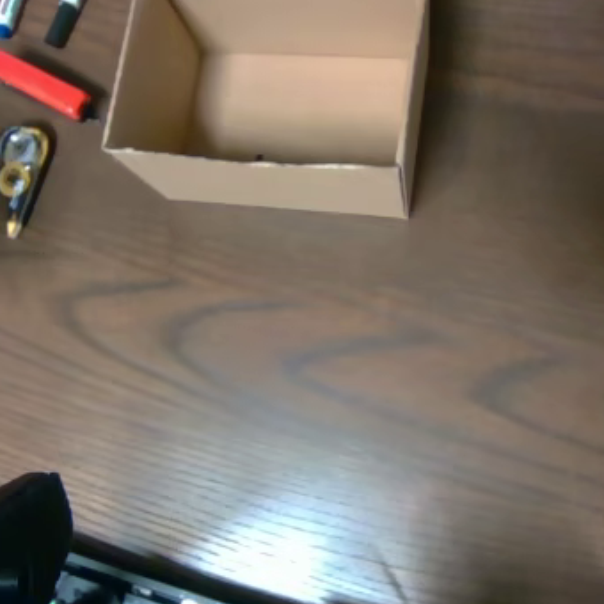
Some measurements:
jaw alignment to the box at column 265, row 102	left 58 mm, then up 25 mm
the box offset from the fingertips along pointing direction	411 mm
